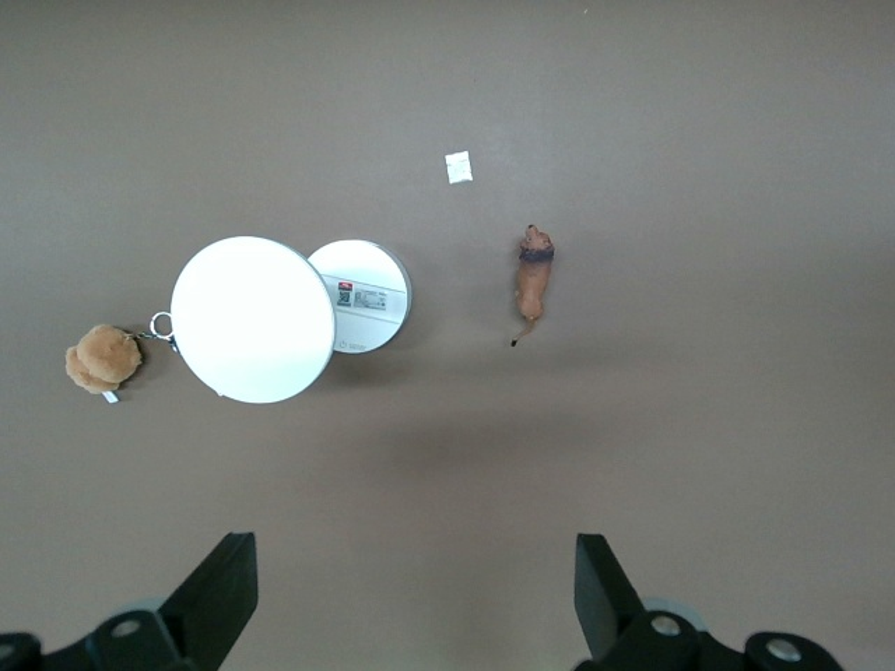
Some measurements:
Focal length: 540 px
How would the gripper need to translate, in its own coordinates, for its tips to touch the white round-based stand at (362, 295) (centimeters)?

8.3 centimeters to the left, 7.5 centimeters up and 40.7 centimeters forward to reach the white round-based stand at (362, 295).

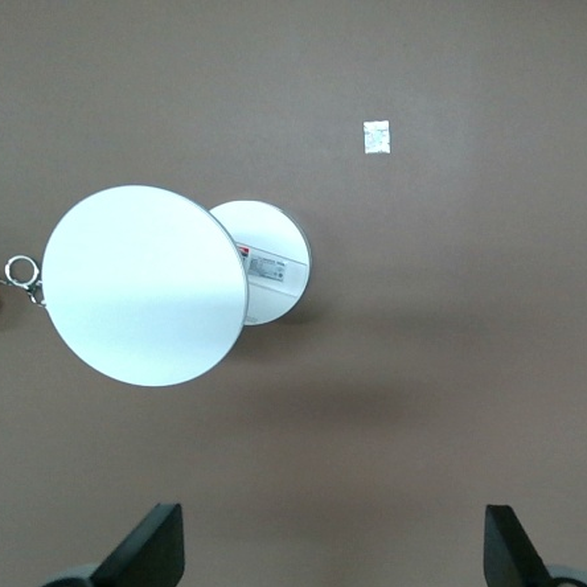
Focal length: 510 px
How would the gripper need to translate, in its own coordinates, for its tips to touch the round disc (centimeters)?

11.9 centimeters to the left, 7.3 centimeters up and 13.5 centimeters forward to reach the round disc.

